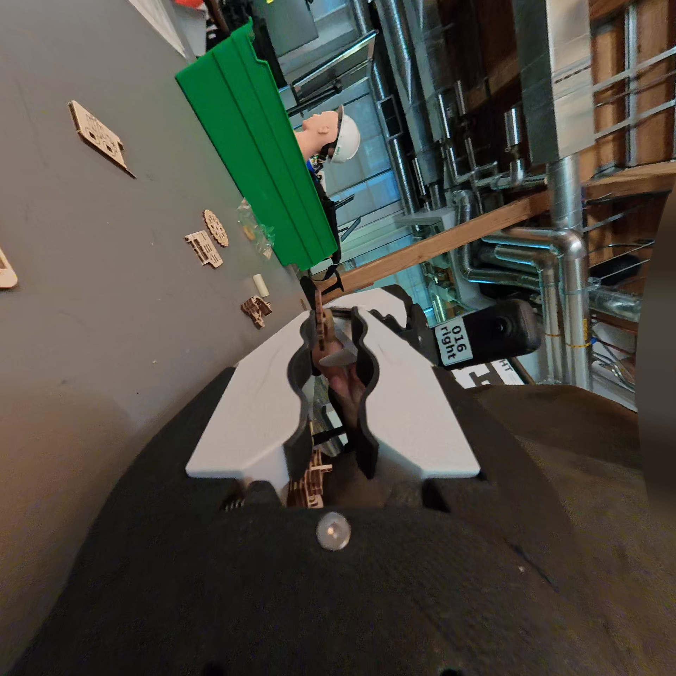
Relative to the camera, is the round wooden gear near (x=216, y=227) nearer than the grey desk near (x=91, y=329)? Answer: No.
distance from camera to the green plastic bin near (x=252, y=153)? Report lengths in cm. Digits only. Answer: 37.6
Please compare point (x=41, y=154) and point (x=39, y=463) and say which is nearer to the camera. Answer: point (x=39, y=463)
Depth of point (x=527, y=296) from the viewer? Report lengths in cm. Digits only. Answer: 349.0
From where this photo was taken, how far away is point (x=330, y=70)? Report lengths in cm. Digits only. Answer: 98.2
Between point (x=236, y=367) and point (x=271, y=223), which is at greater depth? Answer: point (x=271, y=223)
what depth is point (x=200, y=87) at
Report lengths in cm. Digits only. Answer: 32.5
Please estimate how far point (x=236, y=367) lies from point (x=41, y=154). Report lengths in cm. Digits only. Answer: 12.1
